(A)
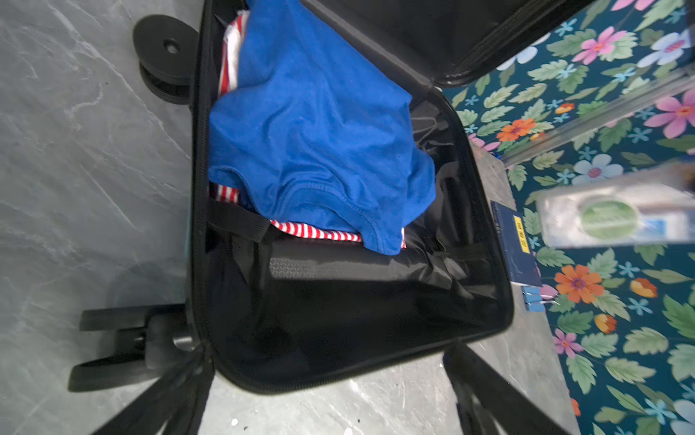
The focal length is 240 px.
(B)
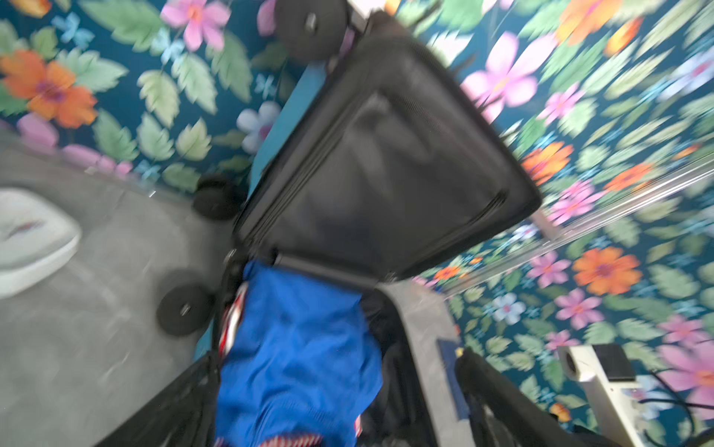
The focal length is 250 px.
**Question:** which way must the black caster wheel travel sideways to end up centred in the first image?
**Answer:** right

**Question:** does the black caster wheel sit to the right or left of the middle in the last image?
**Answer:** left

